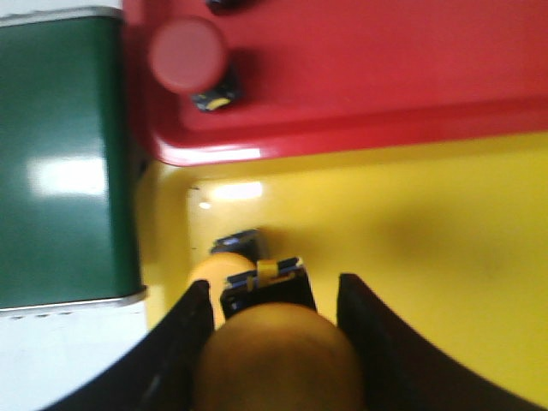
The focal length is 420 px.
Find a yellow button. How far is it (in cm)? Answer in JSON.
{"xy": [279, 360], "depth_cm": 8.6}
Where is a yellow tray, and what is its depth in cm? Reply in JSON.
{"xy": [429, 231], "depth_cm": 28.1}
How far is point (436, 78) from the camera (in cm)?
26.8
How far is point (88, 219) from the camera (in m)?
0.225
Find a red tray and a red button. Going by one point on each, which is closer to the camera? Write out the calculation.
Red tray: at (386, 68), depth ≈ 27.0 cm
Red button: at (186, 52), depth ≈ 21.0 cm
Comparison: 21.0 < 27.0
Closer: red button
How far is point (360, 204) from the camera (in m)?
0.281
